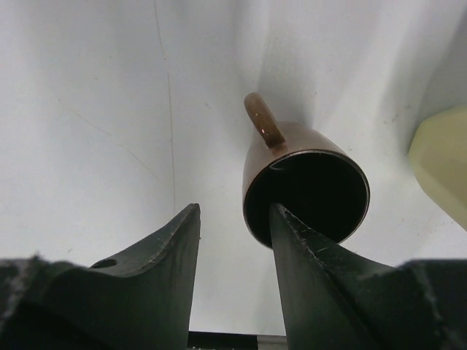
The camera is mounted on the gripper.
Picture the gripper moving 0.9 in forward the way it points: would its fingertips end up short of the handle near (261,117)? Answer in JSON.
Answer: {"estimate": true}
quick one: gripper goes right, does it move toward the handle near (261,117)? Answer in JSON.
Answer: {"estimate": true}
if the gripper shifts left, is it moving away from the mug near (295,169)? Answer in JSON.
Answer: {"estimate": true}
